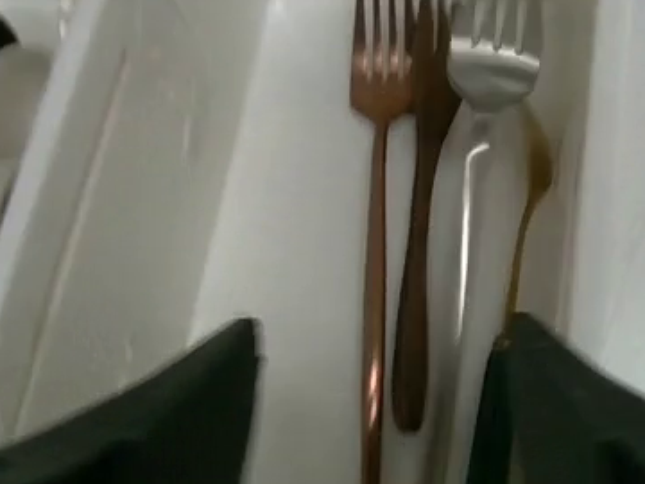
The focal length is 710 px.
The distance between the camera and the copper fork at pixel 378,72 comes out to 26 cm.
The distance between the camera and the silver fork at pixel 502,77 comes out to 25 cm.
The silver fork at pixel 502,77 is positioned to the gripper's right.
